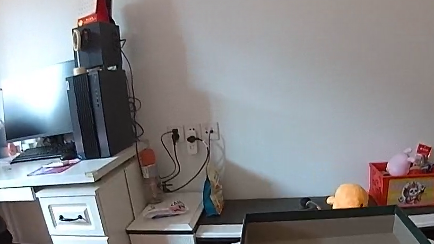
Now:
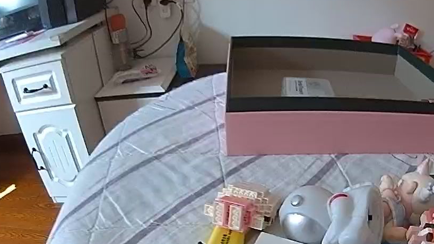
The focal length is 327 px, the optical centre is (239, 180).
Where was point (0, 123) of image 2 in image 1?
[33, 235]
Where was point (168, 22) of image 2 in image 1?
[195, 159]
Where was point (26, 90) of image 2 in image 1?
[61, 217]
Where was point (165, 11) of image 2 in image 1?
[192, 148]
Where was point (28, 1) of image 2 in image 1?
[64, 127]
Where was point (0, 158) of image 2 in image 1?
out of view
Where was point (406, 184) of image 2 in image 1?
out of view
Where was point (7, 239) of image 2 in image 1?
out of view
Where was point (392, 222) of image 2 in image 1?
out of view
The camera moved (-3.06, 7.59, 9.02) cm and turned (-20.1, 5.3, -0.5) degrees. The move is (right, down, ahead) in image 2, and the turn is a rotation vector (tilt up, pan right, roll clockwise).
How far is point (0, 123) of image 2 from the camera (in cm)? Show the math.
In image 1: (33, 235)
Lens distortion: too large to triangulate
Estimated depth: about 171.1 cm
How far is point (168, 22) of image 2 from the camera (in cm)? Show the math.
In image 1: (195, 159)
Lens distortion: too large to triangulate
Estimated depth: about 133.7 cm
